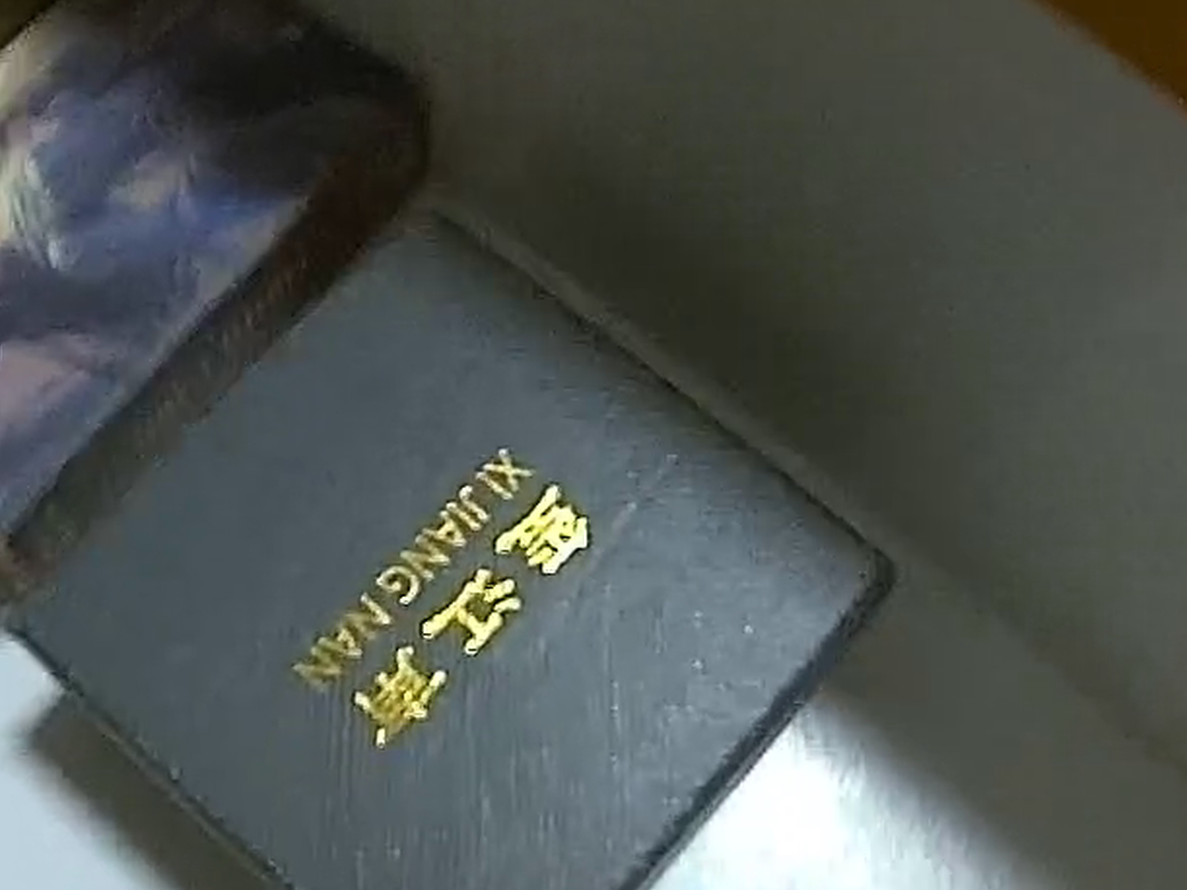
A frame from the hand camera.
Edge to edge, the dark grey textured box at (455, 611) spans 6.2 cm.
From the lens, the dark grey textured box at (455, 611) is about 13.6 cm away.
